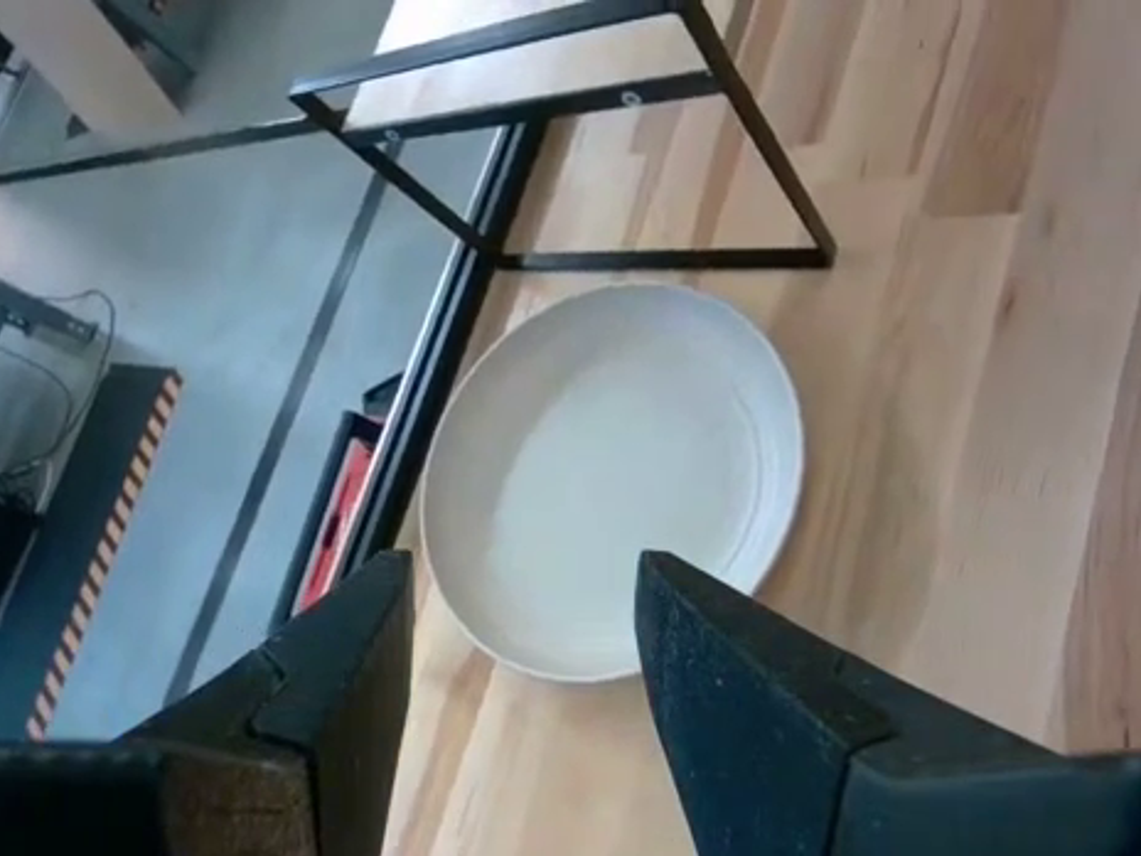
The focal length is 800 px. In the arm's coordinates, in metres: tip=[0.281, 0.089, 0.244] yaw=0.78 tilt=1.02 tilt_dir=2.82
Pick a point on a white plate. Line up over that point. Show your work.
White plate: at (618, 480)
Where the gripper would land: (908, 772)
Offset right in the image ≈ -0.096 m
Offset up in the image ≈ 0.144 m
Image right, in the arm's axes = (cos(yaw), sin(yaw)) = (cos(0.78), sin(0.78)) = (0.711, 0.703)
Image up, in the arm's axes = (-sin(yaw), cos(yaw)) = (-0.703, 0.711)
Move = offset right * image right + offset up * image up = -0.096 * (0.711, 0.703) + 0.144 * (-0.703, 0.711) = (-0.169, 0.035) m
Target = tip + move = (0.281, 0.089) + (-0.169, 0.035) = (0.112, 0.124) m
Length of the move = sqrt((-0.169)^2 + 0.035^2) = 0.173 m
Lined up already (within 0.02 m)? 0.173 >= 0.02, so no
